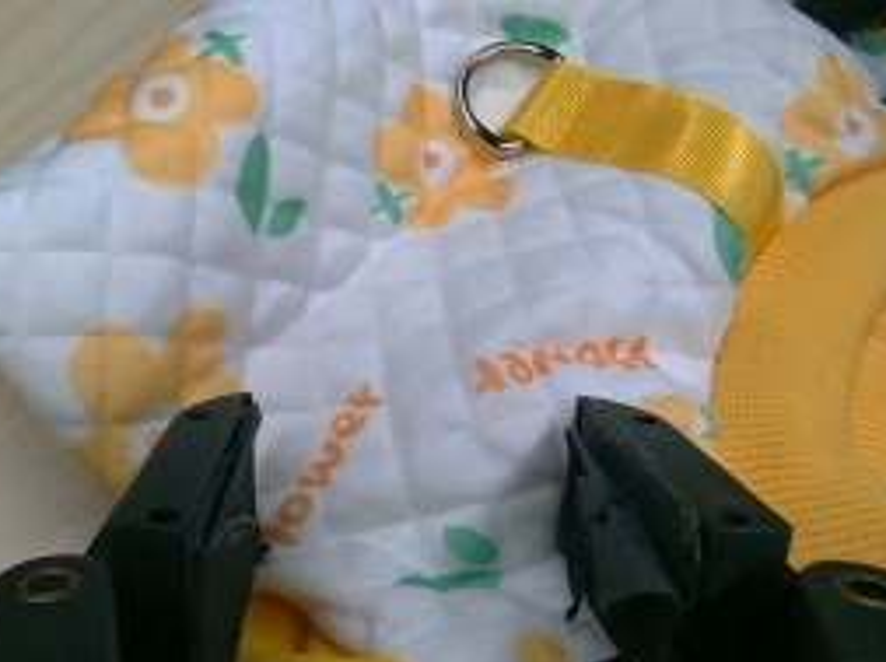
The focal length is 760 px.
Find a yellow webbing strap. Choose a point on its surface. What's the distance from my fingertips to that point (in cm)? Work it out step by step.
Where the fingertips would meet: at (415, 471), depth ≈ 11.4 cm
Yellow webbing strap: at (639, 131), depth ≈ 11.8 cm
Ahead = object depth - fingertip depth = 11.8 - 11.4 = 0.4 cm
Right of the fingertips ≈ 3.6 cm
Down from the fingertips ≈ -5.3 cm
Distance = sqrt(ahead^2 + right^2 + down^2) = sqrt(0.4^2 + 3.6^2 + (-5.3)^2) = 6.4 cm
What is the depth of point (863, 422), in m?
0.105
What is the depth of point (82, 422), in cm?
9.8
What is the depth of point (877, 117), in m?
0.131
